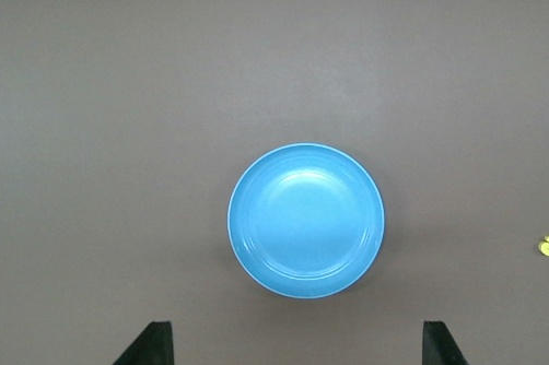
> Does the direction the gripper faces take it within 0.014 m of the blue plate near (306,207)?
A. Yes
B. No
B. No
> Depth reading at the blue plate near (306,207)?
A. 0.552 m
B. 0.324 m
A. 0.552 m
